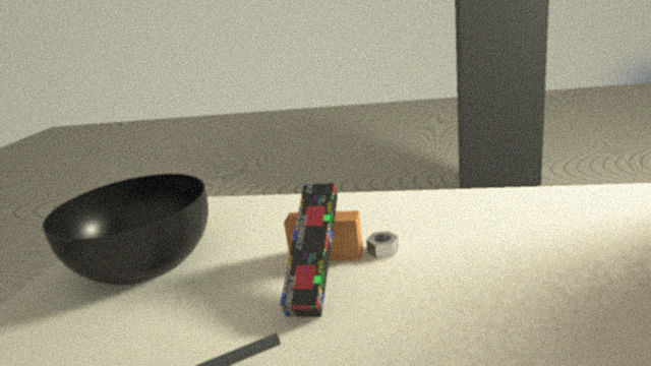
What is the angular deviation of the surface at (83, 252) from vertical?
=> 4 deg
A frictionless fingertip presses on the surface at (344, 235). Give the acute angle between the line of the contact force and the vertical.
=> 90 deg
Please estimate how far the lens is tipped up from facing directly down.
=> 68 deg
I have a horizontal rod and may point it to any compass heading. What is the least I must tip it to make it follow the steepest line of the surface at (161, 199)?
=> 74 deg
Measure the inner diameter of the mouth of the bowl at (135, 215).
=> 218 millimeters
